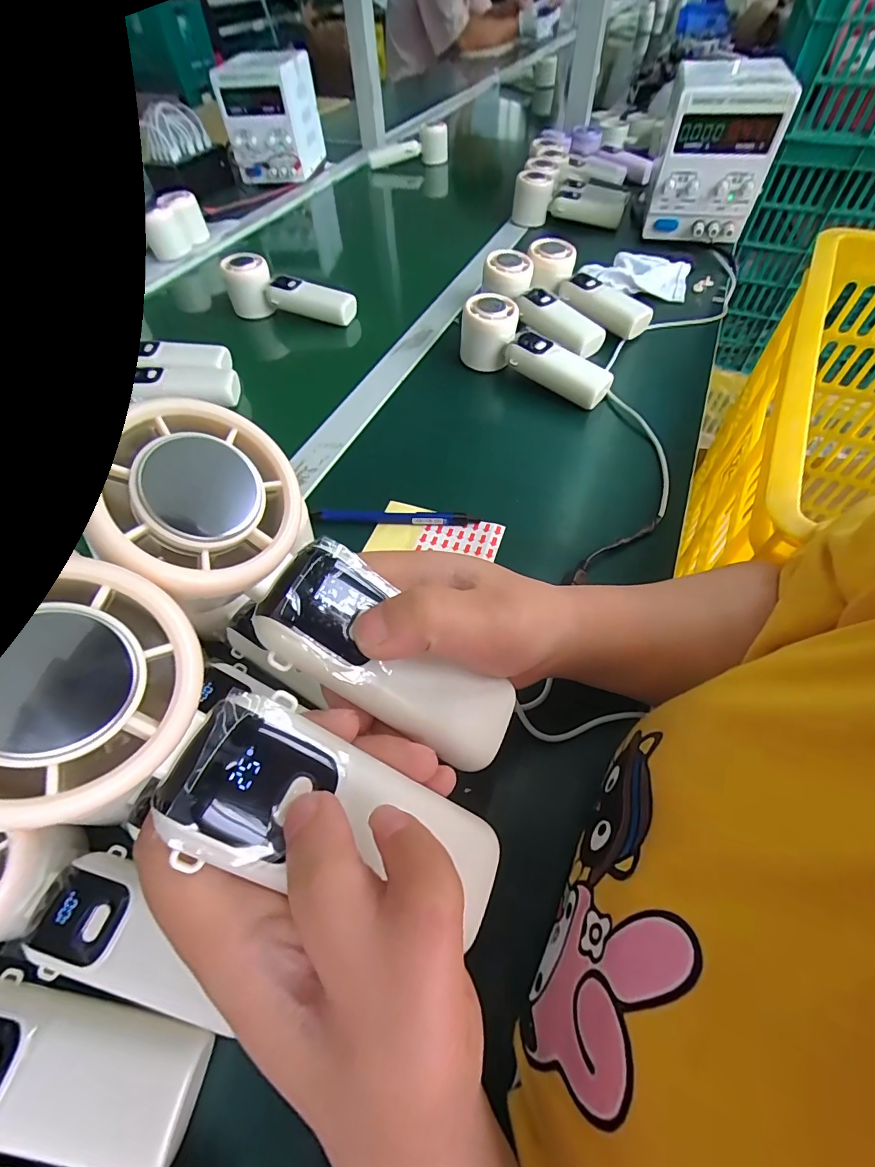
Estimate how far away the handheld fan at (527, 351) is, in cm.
44.3
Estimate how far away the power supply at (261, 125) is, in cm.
83.4
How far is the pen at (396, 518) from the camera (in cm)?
35.9
